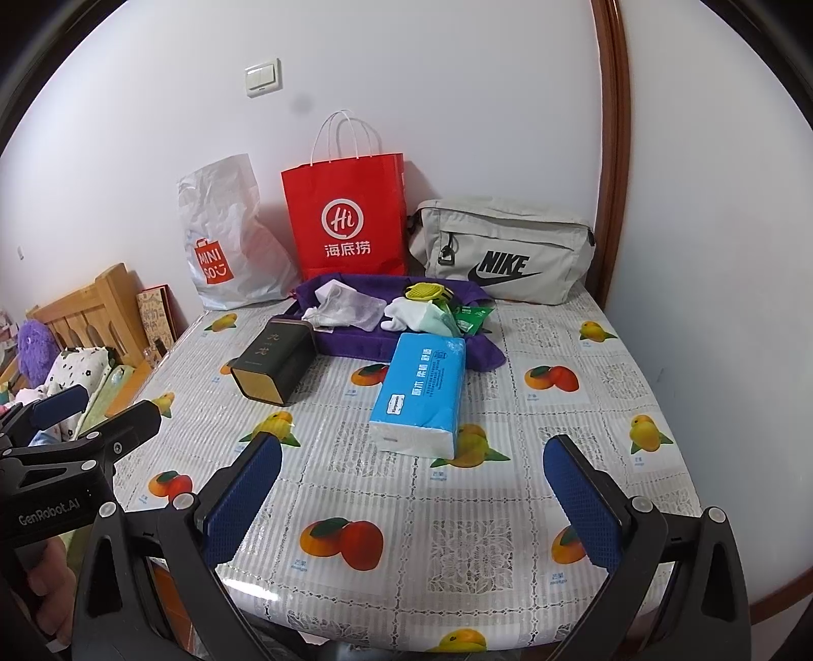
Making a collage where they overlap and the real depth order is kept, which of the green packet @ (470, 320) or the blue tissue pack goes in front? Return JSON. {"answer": "the blue tissue pack"}
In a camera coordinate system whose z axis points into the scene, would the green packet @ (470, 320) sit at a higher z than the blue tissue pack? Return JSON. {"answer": "yes"}
